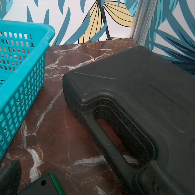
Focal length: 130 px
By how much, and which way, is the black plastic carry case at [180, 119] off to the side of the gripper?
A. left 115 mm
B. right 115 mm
B
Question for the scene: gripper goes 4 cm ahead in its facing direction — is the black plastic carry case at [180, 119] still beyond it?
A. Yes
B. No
A
